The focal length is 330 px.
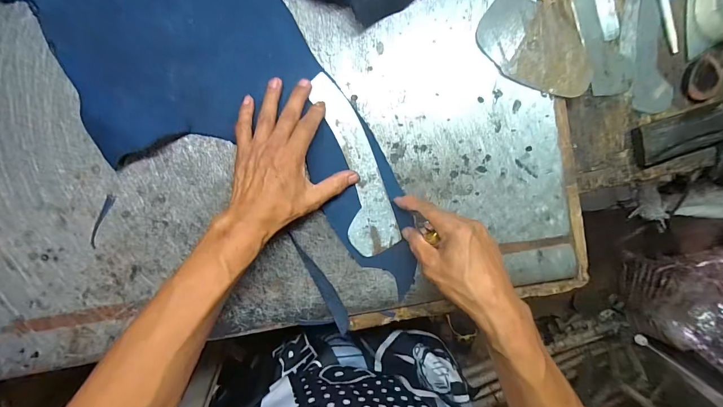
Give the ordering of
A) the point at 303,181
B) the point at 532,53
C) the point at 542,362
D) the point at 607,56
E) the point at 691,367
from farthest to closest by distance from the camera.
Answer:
the point at 691,367 → the point at 607,56 → the point at 532,53 → the point at 303,181 → the point at 542,362

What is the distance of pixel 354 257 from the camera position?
1.282 feet

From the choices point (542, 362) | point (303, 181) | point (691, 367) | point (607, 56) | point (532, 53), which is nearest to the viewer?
point (542, 362)

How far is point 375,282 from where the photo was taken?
1.286 feet

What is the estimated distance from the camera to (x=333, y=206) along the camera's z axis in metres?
0.384

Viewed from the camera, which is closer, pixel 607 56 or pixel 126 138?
pixel 126 138

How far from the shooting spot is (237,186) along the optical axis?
33.8 centimetres

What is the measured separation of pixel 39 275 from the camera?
362mm

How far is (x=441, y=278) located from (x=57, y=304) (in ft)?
1.384

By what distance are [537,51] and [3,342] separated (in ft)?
2.266

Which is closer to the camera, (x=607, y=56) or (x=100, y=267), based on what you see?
(x=100, y=267)

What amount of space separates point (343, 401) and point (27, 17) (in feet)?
1.634

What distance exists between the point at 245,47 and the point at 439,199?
0.280m

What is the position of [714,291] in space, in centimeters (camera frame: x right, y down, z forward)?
(134.9, 33.5, 125.0)

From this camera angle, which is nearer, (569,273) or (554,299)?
(569,273)

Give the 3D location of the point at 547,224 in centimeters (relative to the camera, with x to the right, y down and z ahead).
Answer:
(22.5, 2.6, 39.5)

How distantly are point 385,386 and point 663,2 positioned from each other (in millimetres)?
585

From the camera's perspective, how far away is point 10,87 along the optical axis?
345mm

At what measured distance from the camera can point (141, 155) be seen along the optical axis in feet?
1.182

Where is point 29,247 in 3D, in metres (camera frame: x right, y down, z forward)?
(-0.366, 0.049, 0.360)

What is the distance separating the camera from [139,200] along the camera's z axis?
0.367 m

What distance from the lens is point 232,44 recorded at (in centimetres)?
36.0

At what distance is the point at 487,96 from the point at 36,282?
1.816 ft
